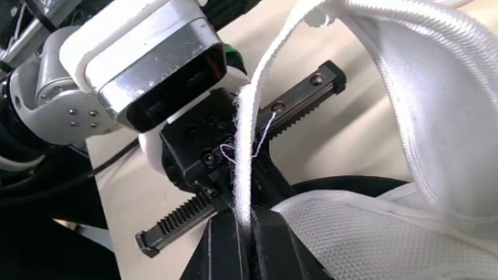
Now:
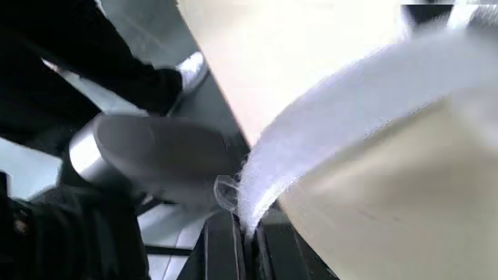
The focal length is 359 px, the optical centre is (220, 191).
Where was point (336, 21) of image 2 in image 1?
hidden
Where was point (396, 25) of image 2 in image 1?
out of view
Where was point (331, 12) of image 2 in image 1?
hidden
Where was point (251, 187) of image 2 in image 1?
moved
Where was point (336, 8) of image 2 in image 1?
hidden
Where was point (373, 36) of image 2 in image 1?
out of view
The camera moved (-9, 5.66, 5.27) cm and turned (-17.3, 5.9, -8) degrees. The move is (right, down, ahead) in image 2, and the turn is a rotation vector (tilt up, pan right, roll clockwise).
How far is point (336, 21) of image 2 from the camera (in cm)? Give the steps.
In image 1: hidden, so can't triangulate
Depth ≈ 16.1 cm
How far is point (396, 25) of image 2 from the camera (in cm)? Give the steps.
In image 1: out of view, so can't triangulate
Depth ≈ 14.6 cm
